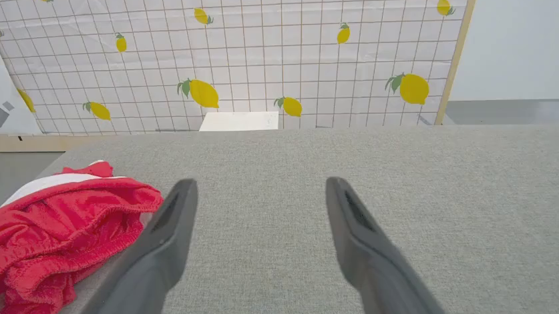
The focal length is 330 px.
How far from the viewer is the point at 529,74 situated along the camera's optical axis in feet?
3.637

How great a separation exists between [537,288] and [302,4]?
0.753 meters

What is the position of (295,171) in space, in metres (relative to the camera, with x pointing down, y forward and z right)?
(0.016, 0.373, 0.017)

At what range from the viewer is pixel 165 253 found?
8.0cm

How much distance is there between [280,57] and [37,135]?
0.861 meters

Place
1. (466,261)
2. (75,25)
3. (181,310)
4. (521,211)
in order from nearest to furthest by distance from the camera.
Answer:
(181,310), (466,261), (521,211), (75,25)

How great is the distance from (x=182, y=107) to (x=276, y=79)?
0.296m

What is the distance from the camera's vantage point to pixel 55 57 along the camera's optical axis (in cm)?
87.8

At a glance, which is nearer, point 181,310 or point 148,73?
point 181,310

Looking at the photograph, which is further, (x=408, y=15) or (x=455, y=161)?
(x=408, y=15)

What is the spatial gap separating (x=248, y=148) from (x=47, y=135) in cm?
96.6

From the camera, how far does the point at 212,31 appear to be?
2.781 feet

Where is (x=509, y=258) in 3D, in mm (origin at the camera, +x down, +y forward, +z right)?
(81, 272, 184)

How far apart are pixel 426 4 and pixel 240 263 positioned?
0.812 meters

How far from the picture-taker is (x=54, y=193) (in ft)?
0.832

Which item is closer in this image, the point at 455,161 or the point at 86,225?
the point at 86,225

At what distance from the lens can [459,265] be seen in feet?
0.876

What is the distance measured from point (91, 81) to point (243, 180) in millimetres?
805

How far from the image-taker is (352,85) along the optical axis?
3.077 feet

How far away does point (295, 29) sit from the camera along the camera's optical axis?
2.792 feet

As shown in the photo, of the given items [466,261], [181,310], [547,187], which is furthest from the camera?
[547,187]

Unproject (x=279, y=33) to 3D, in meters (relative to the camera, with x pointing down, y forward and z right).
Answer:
(-0.321, 0.856, -0.003)

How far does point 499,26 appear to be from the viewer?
1.021 meters
